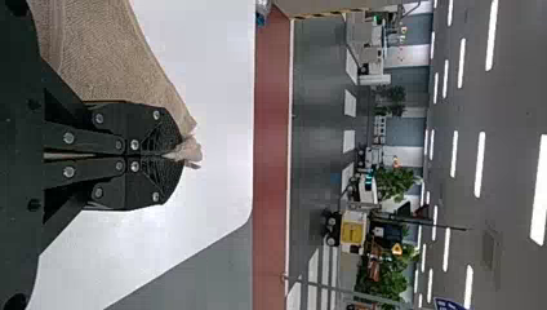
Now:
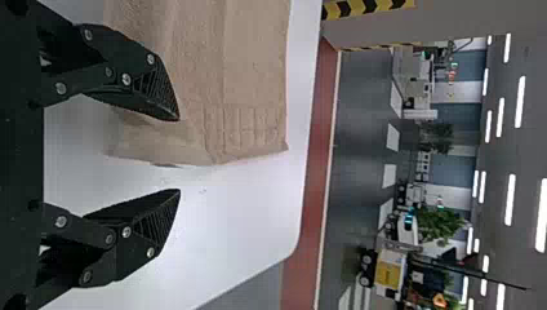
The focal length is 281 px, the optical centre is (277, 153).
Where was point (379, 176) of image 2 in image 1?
[339, 142]
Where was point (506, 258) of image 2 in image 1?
[451, 206]
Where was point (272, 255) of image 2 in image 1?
[226, 224]
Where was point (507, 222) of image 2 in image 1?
[452, 175]
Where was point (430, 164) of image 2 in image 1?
[386, 127]
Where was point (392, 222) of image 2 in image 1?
[354, 185]
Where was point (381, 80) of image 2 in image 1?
[335, 48]
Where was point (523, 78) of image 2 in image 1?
[463, 40]
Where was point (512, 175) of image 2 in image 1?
[455, 131]
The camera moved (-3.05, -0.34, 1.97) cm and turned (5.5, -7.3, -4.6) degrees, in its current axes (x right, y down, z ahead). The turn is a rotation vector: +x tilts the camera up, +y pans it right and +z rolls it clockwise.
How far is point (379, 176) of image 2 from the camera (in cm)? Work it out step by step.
Same point in image 1: (339, 142)
Lens distortion: small
Corrected for the turn = (339, 142) rotated by (-5.5, 7.3, 4.6) degrees = (378, 176)
Parallax in x = 378 - 379 = -1 px, too small to triangulate
Depth by eye: about 591.3 cm
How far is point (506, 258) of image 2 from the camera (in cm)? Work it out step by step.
Same point in image 1: (451, 206)
Lens distortion: small
Corrected for the turn = (451, 206) rotated by (-5.5, 7.3, 4.6) degrees = (504, 258)
Parallax in x = 504 - 506 = -2 px, too small to triangulate
Depth by eye: about 668.8 cm
